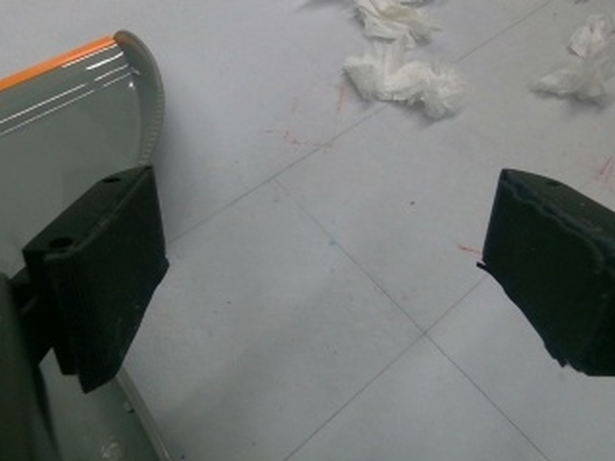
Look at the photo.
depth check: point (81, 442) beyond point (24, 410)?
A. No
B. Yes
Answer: B
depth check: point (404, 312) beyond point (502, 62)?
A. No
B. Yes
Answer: A
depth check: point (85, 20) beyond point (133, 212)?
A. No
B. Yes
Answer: B
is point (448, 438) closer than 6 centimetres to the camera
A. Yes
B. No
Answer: B
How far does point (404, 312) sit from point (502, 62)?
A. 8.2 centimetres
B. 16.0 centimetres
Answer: B
